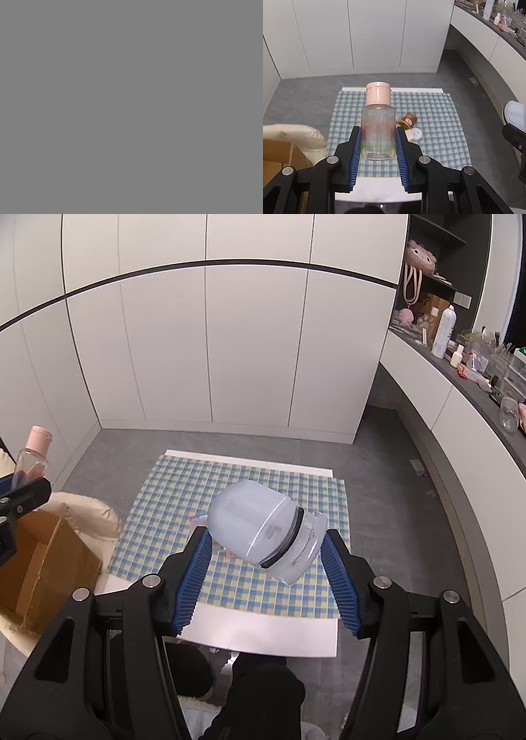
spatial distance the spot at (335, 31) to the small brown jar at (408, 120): 105.4 cm
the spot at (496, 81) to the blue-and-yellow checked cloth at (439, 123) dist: 123.6 cm
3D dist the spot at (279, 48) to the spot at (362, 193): 152.1 cm
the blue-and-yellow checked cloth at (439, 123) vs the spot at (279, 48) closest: the blue-and-yellow checked cloth at (439, 123)
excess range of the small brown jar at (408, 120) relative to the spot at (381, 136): 51.3 cm
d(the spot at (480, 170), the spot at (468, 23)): 116.0 cm
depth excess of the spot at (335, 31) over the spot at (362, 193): 66.9 cm
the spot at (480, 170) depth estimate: 101.6 cm
